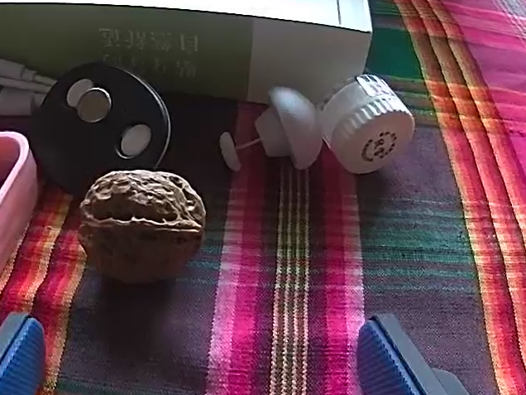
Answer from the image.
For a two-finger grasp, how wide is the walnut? 3.0 centimetres
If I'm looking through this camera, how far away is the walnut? 11.5 centimetres
